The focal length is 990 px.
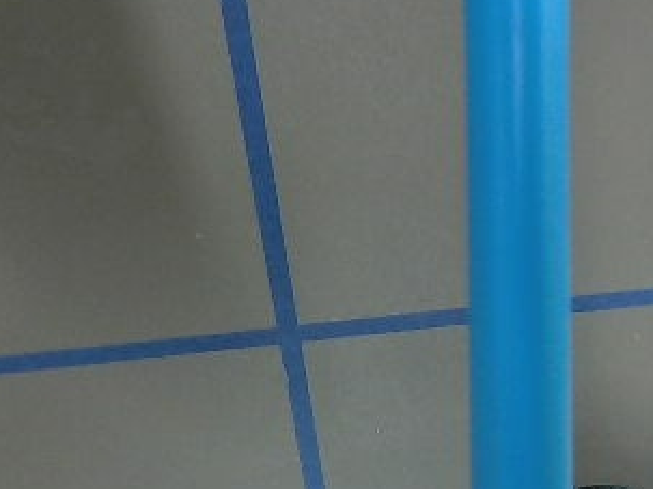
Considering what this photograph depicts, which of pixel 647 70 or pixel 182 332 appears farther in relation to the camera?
pixel 182 332

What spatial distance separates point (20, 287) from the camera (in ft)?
1.51

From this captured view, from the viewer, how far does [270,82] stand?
406mm

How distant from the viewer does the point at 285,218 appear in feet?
1.45

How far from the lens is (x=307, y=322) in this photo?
470 millimetres

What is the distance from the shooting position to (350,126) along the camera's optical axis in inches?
16.38

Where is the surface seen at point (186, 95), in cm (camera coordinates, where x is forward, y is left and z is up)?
(41.0, 5.6, 6.1)

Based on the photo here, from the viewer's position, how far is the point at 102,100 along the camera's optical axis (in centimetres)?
41.1

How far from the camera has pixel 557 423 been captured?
0.444ft

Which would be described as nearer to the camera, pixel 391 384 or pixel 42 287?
pixel 42 287

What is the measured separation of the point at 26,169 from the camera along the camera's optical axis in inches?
16.84

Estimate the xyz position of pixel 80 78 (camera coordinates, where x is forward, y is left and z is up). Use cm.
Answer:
(40.6, 9.7, 6.6)

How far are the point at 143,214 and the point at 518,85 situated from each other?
12.90 inches

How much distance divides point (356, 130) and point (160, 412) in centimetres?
17.8

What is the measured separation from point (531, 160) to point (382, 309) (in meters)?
0.34

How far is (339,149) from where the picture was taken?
422 mm

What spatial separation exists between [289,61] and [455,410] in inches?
7.97

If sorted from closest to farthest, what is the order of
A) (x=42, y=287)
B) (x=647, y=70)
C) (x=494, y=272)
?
1. (x=494, y=272)
2. (x=647, y=70)
3. (x=42, y=287)

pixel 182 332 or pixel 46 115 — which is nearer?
pixel 46 115

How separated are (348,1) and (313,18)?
0.050ft

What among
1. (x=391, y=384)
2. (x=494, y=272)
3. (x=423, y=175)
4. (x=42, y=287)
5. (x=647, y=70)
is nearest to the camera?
(x=494, y=272)

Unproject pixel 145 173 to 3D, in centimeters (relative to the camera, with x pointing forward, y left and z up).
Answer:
(42.8, 7.5, 3.0)

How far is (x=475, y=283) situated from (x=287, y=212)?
0.30 meters
